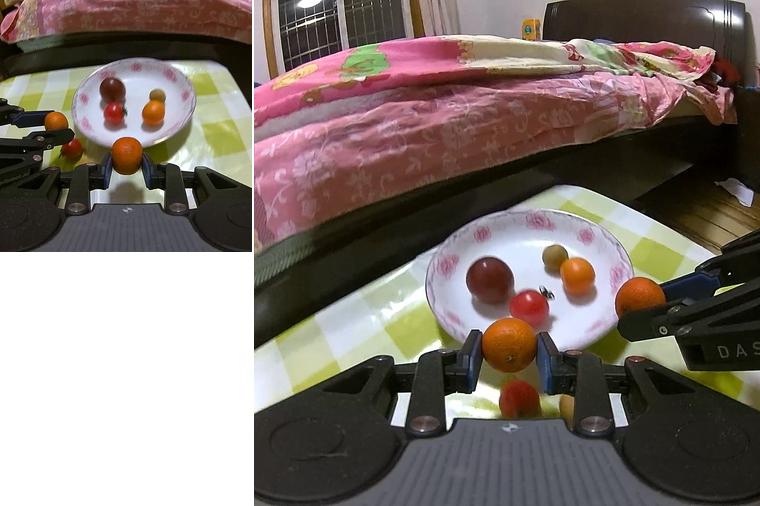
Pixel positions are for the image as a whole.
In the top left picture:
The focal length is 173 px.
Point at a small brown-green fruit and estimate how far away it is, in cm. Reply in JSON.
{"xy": [157, 95], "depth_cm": 25.1}
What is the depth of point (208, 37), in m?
0.30
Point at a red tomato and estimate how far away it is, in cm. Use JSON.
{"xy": [113, 112], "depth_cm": 23.2}
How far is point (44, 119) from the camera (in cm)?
18.0
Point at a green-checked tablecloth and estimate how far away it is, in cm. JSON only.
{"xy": [220, 137], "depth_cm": 21.7}
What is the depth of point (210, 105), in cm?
25.5
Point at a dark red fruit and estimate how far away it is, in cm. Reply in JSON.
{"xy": [112, 89], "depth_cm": 25.2}
